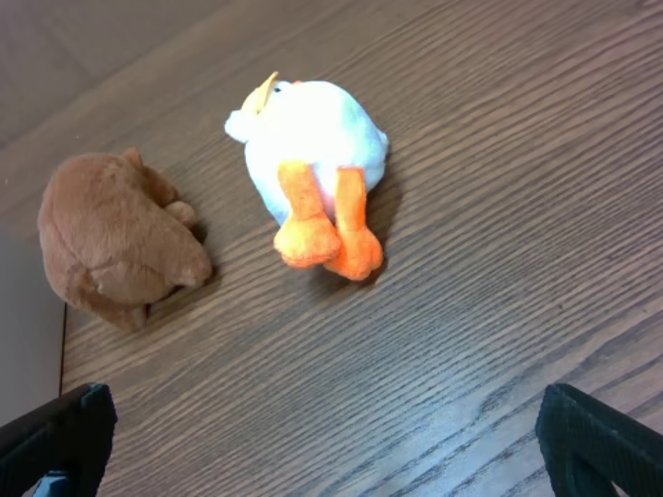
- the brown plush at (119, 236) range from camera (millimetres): 243
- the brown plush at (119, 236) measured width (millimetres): 102
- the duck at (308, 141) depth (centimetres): 23
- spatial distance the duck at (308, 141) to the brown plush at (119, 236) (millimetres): 115
